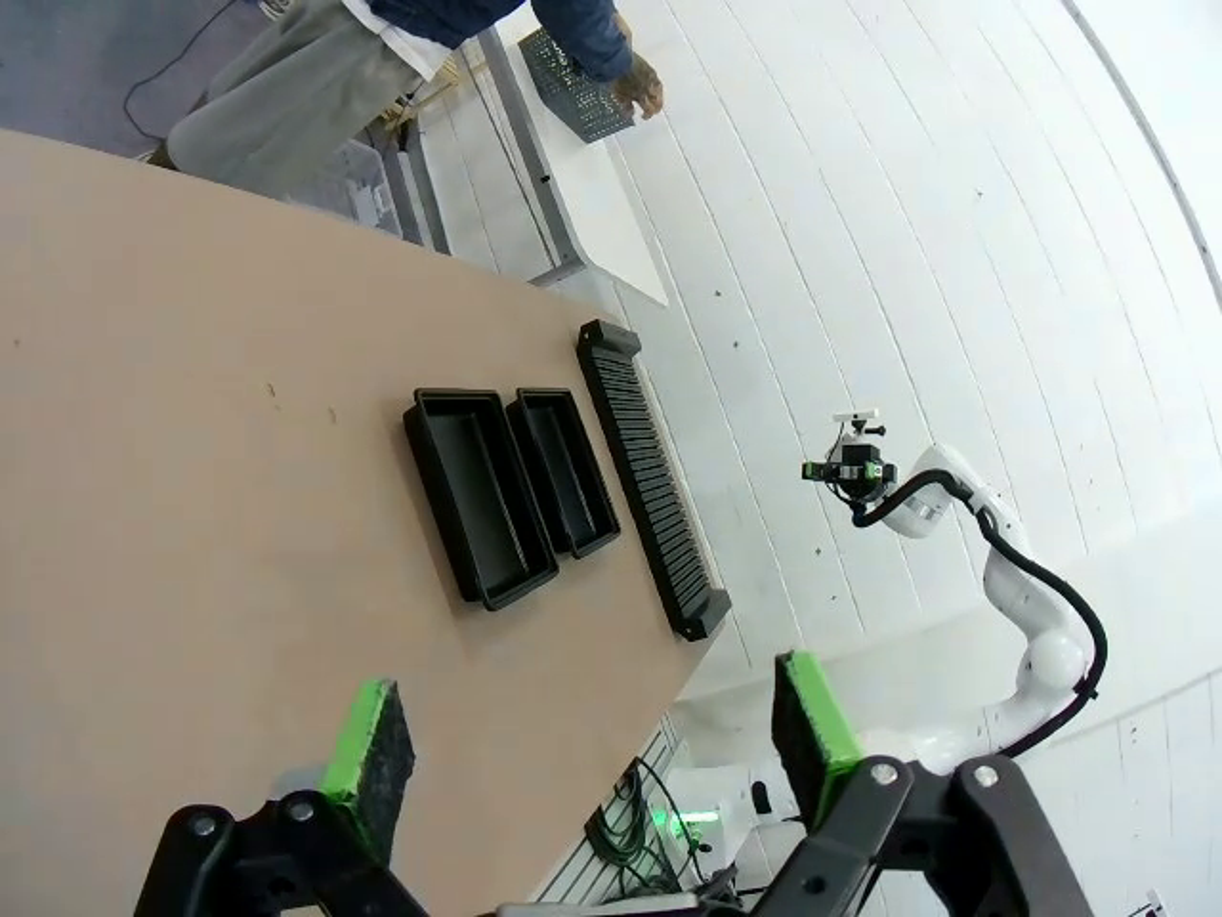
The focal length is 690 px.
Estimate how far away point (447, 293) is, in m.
0.697
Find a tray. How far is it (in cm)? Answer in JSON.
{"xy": [472, 472], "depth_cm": 62.7}
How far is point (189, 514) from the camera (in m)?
0.341
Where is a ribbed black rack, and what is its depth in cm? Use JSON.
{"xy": [697, 606], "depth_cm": 99.8}
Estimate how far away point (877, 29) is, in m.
1.858
